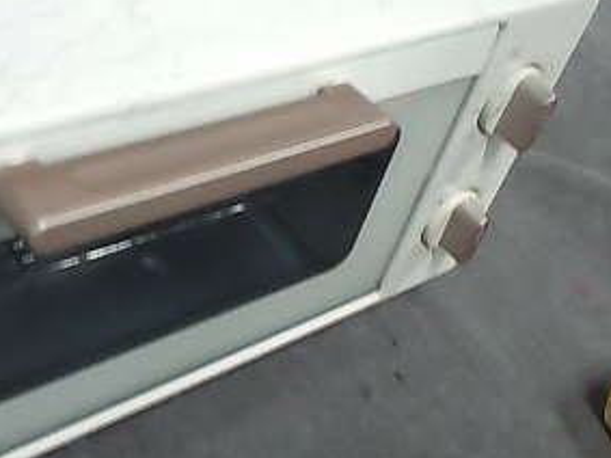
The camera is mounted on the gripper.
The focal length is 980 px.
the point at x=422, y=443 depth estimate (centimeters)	48.4
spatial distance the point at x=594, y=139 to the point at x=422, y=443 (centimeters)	33.9
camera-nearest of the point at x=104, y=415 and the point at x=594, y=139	point at x=104, y=415
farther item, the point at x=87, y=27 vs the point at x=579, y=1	point at x=579, y=1
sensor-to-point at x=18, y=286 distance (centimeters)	36.6
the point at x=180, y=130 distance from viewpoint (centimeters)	30.6
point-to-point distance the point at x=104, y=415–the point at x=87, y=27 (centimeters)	18.2
